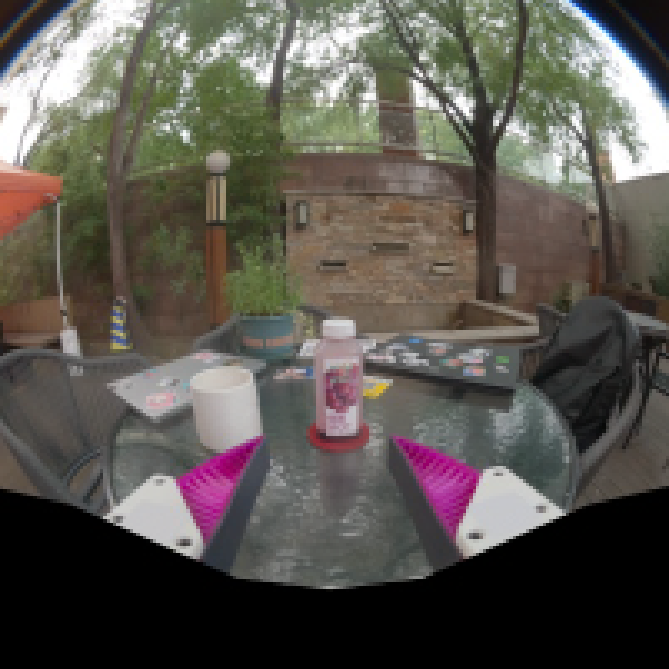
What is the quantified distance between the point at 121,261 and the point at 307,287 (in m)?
2.276

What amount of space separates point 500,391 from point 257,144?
2.998 meters

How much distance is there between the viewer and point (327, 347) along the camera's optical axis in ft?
1.214

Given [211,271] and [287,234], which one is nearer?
[211,271]

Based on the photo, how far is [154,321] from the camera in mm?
3023

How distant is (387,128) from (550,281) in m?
3.633

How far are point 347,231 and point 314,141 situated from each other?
120.8cm

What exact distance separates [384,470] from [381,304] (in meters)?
3.252

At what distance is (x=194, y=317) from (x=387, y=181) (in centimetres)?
282.8

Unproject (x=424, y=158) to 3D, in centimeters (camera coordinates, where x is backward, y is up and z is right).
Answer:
(-312.7, 226.9, 117.3)

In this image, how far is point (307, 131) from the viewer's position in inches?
111.83

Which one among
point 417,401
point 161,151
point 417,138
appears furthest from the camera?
point 417,138

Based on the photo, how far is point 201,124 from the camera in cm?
235.0

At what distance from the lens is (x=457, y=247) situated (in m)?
3.438

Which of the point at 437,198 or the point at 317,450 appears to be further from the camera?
the point at 437,198

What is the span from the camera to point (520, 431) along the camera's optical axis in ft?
1.172

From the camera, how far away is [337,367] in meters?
0.364

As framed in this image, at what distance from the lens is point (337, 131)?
2899 millimetres

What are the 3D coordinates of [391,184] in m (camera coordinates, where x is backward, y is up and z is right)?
(-3.170, 1.820, 0.697)

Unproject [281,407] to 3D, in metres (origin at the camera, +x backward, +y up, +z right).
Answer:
(-0.477, -0.124, -0.090)

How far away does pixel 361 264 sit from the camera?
10.933 feet

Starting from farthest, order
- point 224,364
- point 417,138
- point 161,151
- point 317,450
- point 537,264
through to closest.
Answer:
1. point 537,264
2. point 417,138
3. point 161,151
4. point 224,364
5. point 317,450

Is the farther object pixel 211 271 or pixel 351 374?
pixel 211 271
